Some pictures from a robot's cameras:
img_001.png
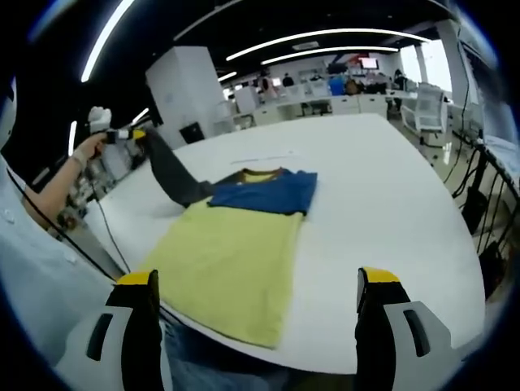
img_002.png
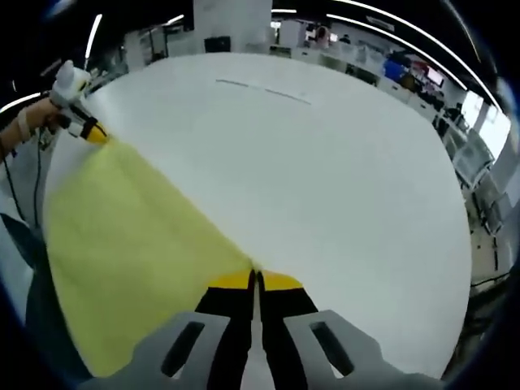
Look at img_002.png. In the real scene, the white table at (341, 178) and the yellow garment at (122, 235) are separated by 9.5 in, point to point.
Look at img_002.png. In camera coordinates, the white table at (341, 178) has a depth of 7.2 in.
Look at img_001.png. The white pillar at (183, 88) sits 98.2 in from the camera.
